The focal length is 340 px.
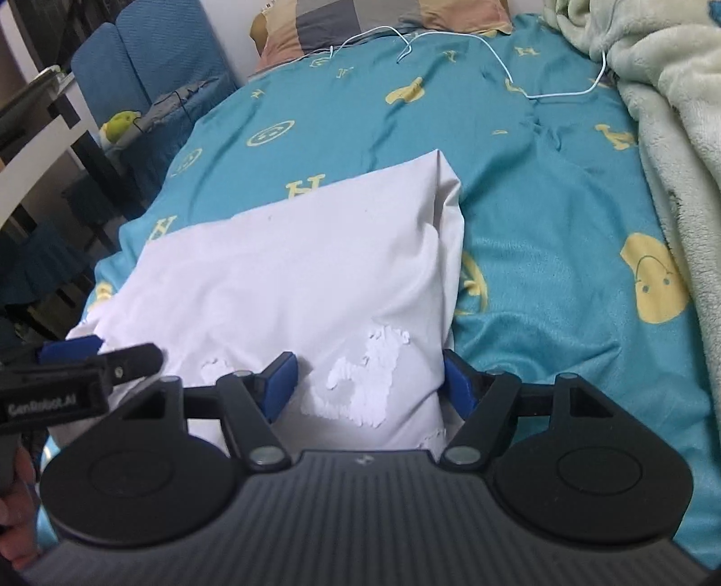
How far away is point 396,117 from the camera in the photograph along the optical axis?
0.369m

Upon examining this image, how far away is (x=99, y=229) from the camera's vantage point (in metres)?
1.130

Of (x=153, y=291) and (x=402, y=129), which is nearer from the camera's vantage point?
(x=153, y=291)

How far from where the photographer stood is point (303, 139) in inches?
15.46

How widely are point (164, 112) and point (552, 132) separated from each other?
3.328ft

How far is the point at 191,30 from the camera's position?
0.880 metres

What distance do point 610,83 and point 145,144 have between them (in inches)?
45.82

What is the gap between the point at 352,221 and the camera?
195mm

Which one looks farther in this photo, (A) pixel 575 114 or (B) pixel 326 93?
(B) pixel 326 93

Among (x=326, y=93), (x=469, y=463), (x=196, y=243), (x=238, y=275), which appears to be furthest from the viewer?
(x=326, y=93)

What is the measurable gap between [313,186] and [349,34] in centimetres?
66.9

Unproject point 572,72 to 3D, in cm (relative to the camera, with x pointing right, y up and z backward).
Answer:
(32.5, 32.7, -37.8)

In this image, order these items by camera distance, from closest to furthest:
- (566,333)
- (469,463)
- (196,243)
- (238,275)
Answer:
(469,463) < (566,333) < (238,275) < (196,243)

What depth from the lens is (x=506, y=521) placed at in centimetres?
3.8

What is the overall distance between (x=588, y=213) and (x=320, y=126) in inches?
13.12

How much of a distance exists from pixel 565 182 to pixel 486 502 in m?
0.290

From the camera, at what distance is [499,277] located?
186 millimetres

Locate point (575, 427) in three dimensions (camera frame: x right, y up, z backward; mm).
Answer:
(45, -32, -57)

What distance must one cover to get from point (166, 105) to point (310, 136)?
793 millimetres

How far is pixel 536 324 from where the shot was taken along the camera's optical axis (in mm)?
152

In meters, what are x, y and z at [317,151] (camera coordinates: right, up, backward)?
(-0.055, 0.146, -0.359)

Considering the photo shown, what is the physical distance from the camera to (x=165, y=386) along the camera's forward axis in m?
0.076

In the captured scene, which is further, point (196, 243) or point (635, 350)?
point (196, 243)
